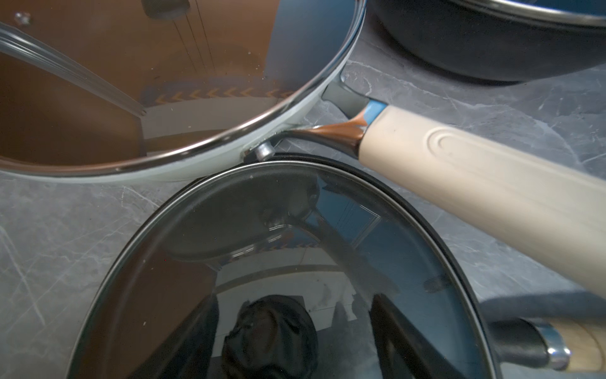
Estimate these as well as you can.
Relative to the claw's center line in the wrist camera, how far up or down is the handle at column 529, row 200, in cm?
Up 5.2 cm.

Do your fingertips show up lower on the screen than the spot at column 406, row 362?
No.

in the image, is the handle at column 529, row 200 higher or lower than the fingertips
Higher.

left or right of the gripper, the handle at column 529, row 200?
Right.

